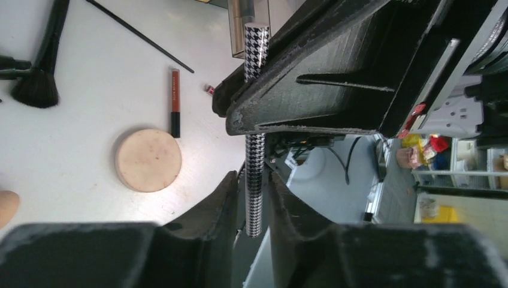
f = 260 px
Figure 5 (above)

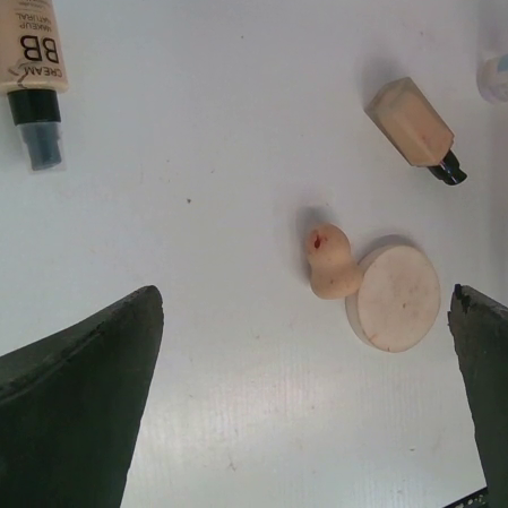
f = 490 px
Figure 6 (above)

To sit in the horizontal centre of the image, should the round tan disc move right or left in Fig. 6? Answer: Left.
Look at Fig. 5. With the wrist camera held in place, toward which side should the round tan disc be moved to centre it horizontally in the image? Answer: Right.
